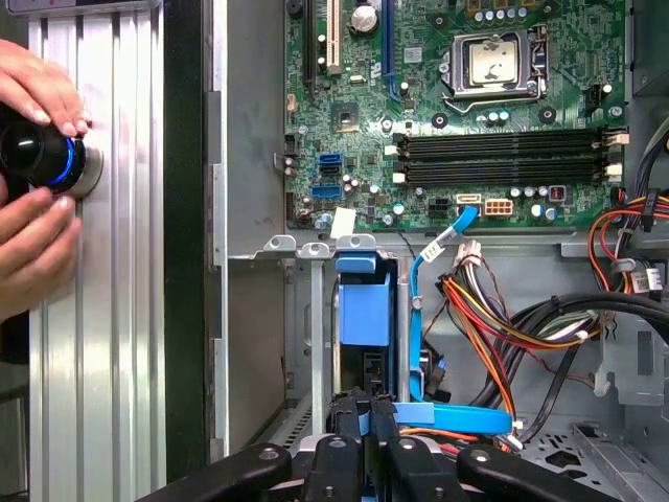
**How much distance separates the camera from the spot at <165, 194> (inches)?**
7.2 inches

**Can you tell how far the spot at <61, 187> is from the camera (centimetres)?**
36.5 centimetres

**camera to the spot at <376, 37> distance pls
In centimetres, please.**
32.5 centimetres

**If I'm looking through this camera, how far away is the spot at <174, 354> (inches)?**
7.1 inches

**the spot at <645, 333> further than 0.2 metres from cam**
yes

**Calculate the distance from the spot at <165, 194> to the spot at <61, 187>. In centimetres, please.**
25.0 centimetres

